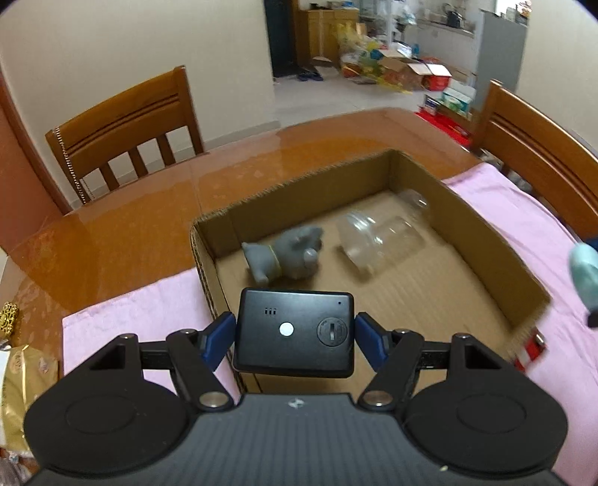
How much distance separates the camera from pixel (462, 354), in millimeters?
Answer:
about 75mm
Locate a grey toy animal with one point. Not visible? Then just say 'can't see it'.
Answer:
(284, 254)
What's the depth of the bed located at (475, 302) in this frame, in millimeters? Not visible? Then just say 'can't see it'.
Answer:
can't see it
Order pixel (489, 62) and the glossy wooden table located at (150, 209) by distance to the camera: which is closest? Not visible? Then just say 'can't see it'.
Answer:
the glossy wooden table located at (150, 209)
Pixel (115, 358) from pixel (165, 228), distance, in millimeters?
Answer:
about 302mm
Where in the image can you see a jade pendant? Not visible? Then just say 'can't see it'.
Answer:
can't see it
